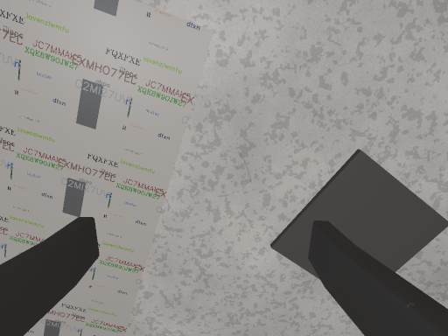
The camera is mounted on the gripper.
Estimate how far from the lens the tile at (365, 216) is.
12.7 cm
I'd like the distance from the camera to the point at (386, 114).
11.4 cm
Estimate the distance that separates the point at (33, 185) and the point at (120, 5).
10.0 cm
Find the distance between the point at (318, 144) and the camera.
11.8 cm
Where along the depth axis is the point at (281, 108), counting from the camera?
11.3 cm
Between the point at (386, 114) and the tile at (365, 216), how far is it?
5.4 cm
Which is closest to the camera between the point at (62, 16) and the point at (33, 185)?
the point at (62, 16)
